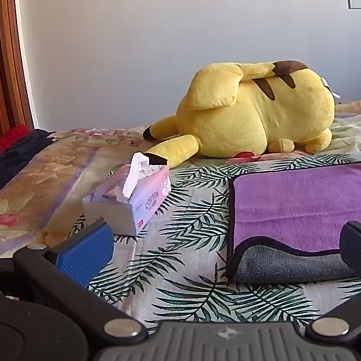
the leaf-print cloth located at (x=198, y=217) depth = 52.1 cm
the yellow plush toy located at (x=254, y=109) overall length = 37.7 cm
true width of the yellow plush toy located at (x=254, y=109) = 21.1 cm
